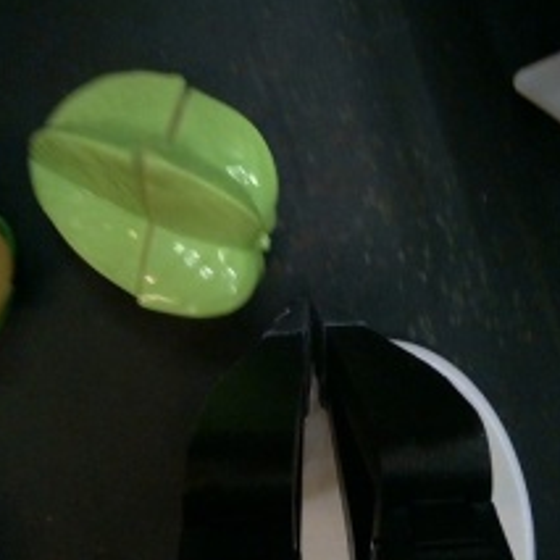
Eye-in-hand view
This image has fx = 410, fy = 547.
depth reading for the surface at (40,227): 144 millimeters.
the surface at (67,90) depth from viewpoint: 145 millimeters.
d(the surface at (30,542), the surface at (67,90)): 117 millimeters.
